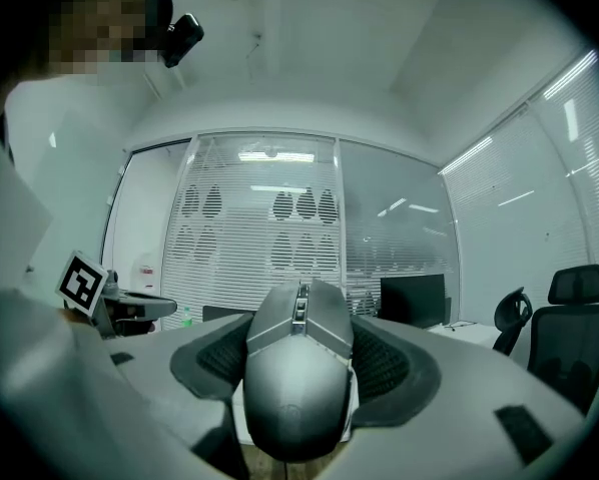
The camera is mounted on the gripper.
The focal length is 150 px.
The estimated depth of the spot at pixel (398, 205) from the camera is 107cm.
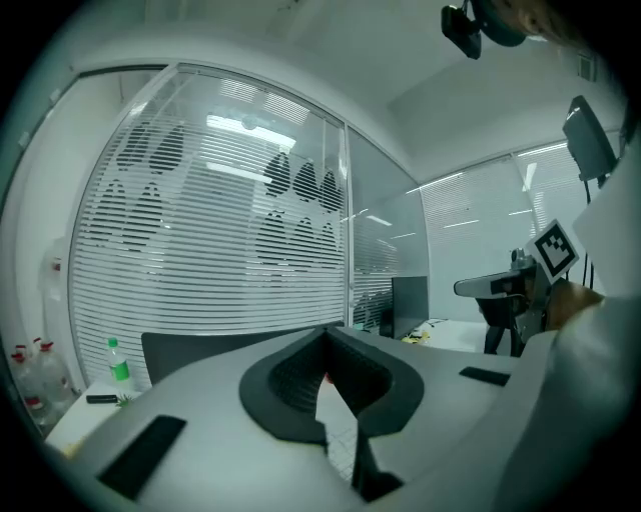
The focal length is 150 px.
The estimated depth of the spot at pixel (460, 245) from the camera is 120cm.
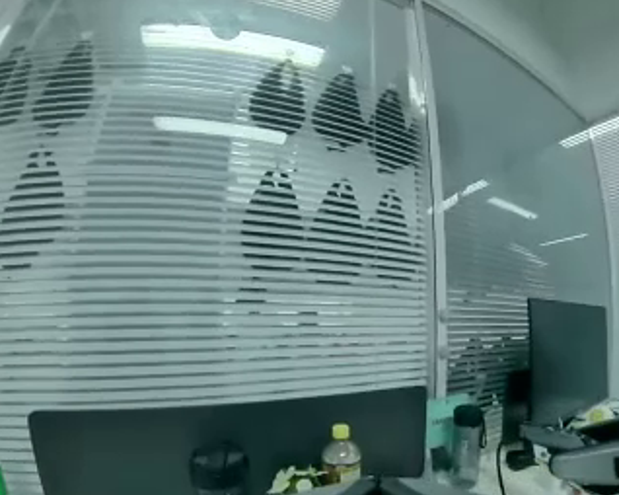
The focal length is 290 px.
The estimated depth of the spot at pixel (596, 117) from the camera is 122cm.
